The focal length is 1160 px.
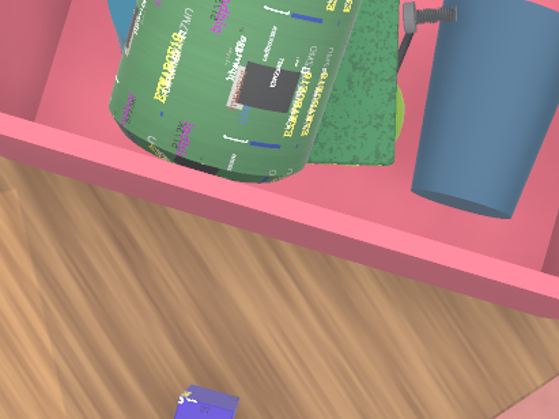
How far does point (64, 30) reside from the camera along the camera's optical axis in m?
0.63

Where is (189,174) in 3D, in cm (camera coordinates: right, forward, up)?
(-3.2, 40.9, 1.2)

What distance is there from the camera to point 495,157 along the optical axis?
56.1 centimetres

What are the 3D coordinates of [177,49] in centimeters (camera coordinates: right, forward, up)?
(-3.7, 42.8, 5.9)

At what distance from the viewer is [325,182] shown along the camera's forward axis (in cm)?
62.7

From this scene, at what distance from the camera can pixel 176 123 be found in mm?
434

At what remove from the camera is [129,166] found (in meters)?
0.41

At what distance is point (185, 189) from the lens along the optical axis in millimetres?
416

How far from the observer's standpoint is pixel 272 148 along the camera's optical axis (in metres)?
0.44

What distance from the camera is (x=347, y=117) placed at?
51.7 cm

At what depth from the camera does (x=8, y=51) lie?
0.55 m

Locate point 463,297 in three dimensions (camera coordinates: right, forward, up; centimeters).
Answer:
(9.9, 62.5, -4.7)
